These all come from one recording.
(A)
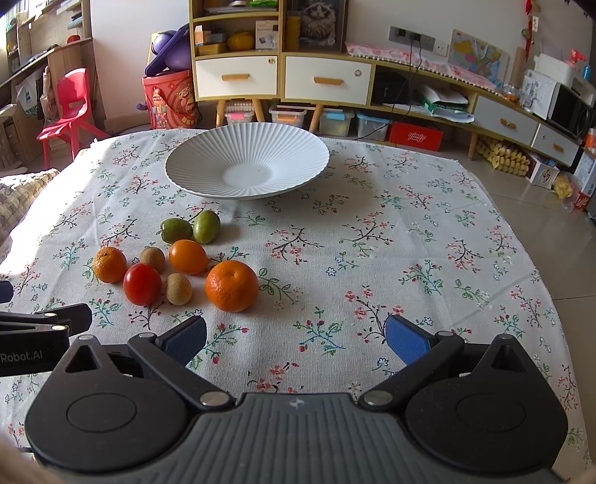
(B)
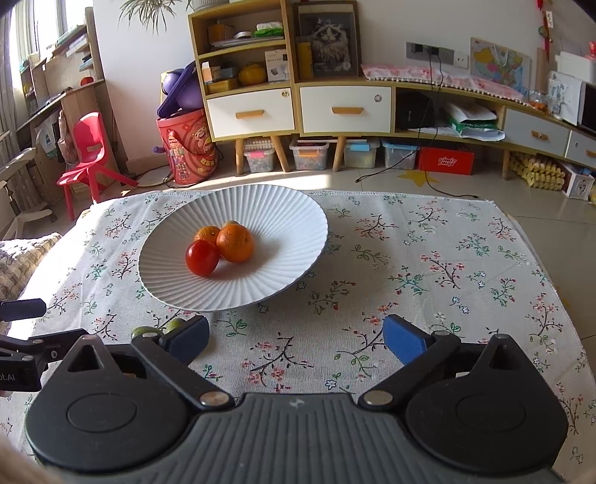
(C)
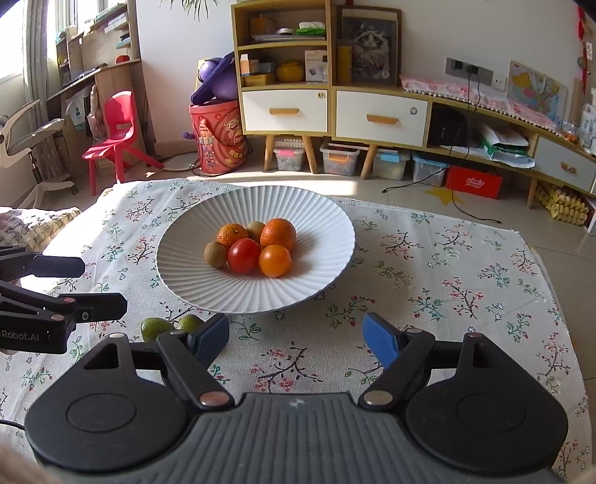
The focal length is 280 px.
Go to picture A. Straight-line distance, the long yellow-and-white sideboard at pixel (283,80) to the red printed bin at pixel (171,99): 523mm.
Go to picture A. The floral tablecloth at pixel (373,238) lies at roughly 292mm from the camera.
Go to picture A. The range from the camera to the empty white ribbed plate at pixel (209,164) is 354mm.
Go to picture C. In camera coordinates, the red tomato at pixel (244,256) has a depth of 270mm.
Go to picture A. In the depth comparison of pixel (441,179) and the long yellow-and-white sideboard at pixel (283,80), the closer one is pixel (441,179).
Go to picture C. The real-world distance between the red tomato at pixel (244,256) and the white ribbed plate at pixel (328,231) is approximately 94mm.
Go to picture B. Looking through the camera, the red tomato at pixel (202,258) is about 266mm away.
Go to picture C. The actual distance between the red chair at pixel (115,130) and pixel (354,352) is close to 1642mm.
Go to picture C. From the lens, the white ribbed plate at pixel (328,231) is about 298mm away.
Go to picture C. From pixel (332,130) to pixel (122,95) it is 1097mm.
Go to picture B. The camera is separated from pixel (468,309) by 232mm.
